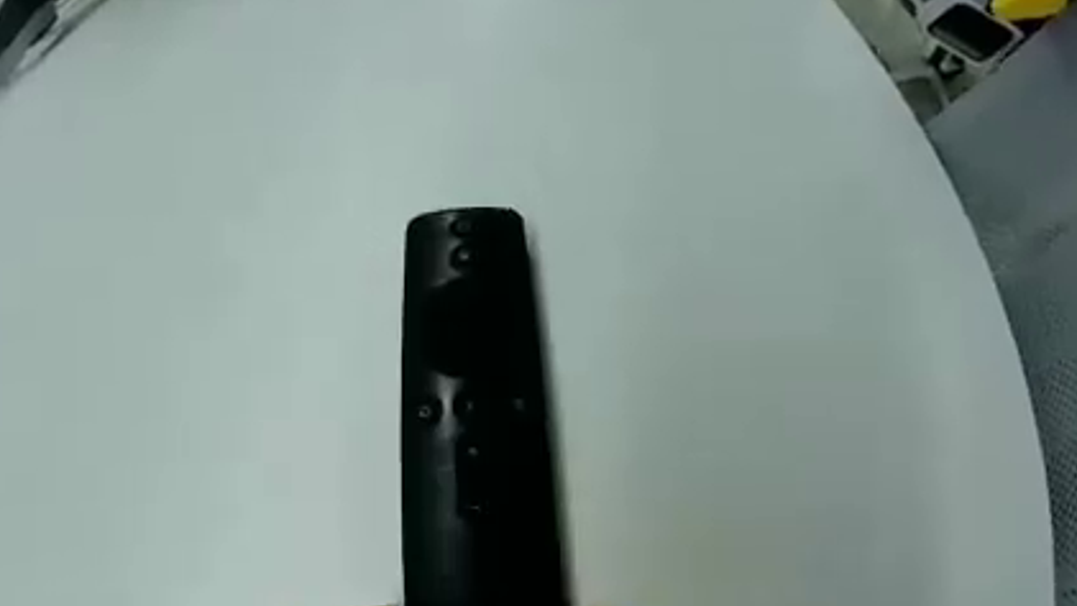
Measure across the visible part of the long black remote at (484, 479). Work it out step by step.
Physical size ≈ 3.5 cm
Edges: (403, 482), (554, 478)
Size in pixels = √((554 − 403)² + (482 − 478)²) = 151 px
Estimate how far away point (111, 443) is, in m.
0.143
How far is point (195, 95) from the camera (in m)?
0.229
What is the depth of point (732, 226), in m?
0.177
